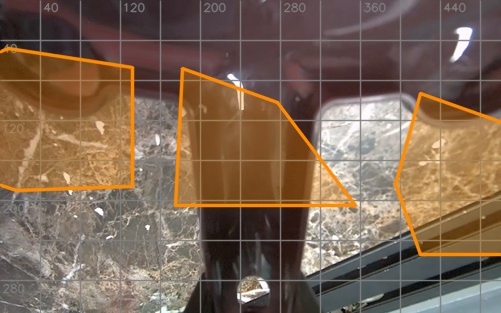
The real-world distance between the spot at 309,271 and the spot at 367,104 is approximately twelve centimetres.
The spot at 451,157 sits thirteen centimetres from the camera.
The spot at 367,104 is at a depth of twelve centimetres.
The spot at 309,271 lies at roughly nineteen centimetres from the camera.
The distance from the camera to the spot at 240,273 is seven centimetres.
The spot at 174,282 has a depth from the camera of twenty-two centimetres.
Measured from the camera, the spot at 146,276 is twenty-three centimetres away.
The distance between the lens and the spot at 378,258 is seventeen centimetres.
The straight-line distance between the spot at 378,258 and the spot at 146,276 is eighteen centimetres.
